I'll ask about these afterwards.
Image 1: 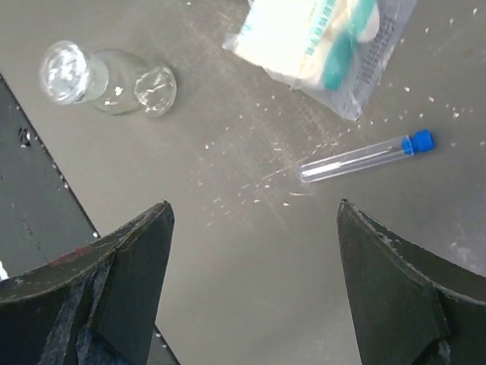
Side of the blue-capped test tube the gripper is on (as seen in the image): left
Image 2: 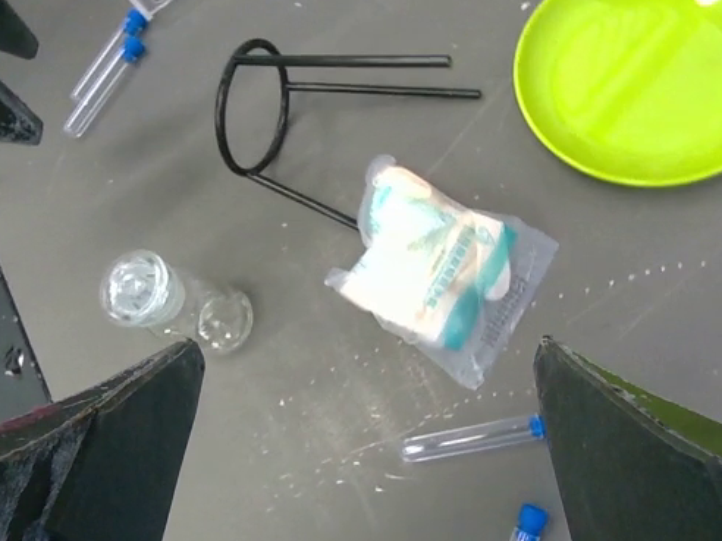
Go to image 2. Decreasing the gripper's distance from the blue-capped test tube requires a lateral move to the left.
